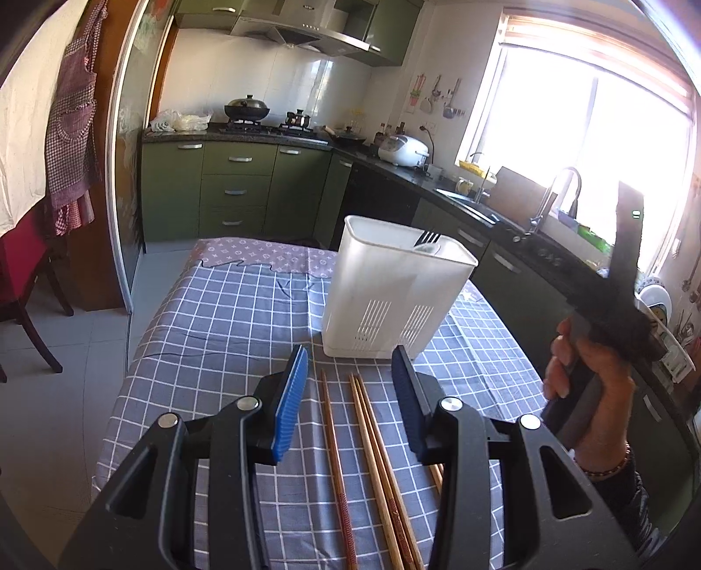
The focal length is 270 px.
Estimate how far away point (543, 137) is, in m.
1.066
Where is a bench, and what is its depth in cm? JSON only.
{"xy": [228, 316], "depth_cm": 32.7}
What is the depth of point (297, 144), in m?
1.549
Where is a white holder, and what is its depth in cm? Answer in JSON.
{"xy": [394, 303], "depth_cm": 27.7}
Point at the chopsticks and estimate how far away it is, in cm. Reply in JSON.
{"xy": [373, 443], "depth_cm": 23.4}
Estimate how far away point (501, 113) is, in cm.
125.4
